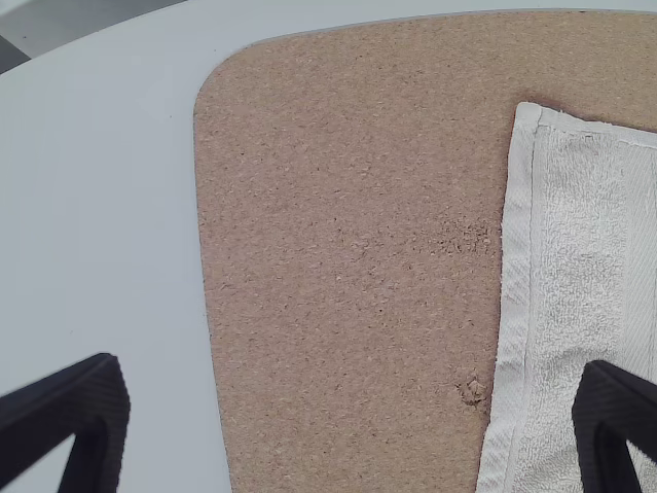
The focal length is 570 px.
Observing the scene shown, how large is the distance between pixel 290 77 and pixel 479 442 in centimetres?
20.1

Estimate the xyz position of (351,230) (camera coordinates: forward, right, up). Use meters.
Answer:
(0.263, 0.010, 0.008)

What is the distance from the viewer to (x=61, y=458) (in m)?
0.27

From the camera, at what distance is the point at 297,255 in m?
0.27

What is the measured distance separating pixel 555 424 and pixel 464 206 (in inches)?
4.45

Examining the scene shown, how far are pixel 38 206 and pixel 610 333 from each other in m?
0.32

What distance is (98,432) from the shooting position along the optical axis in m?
0.09

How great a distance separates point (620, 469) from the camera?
0.08 meters

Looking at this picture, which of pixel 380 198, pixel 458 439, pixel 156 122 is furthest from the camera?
pixel 156 122

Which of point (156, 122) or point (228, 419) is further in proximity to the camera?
point (156, 122)

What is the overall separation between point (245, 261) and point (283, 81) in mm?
93

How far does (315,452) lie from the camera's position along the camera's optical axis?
0.25 metres

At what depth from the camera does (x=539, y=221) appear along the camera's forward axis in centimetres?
24.9

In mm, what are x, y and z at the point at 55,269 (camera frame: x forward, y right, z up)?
(284, -155, -12)

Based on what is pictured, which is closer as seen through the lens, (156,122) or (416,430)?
(416,430)

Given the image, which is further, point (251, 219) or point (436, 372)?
point (251, 219)

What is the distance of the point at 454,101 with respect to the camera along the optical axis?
26.5 centimetres

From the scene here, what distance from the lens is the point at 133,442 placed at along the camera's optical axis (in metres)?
0.27

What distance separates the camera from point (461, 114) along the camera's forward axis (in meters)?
0.26

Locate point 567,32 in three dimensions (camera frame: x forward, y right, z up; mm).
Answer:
(263, 128, 117)

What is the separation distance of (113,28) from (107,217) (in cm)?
12.3

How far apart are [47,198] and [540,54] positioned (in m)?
0.28

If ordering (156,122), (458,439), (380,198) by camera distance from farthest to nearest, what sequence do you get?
(156,122)
(380,198)
(458,439)
